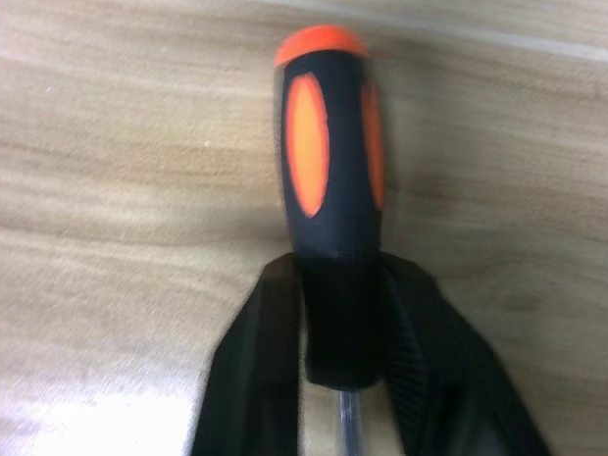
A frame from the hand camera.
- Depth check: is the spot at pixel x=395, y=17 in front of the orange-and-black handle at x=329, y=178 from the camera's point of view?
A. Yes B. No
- B
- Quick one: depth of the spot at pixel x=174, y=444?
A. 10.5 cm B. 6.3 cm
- A
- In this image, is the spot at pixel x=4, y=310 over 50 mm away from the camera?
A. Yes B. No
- A
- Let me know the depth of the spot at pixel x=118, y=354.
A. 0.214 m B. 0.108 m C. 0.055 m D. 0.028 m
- B
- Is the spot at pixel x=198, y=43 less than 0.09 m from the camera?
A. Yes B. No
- B
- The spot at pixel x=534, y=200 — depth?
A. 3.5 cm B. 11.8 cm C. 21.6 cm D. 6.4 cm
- B
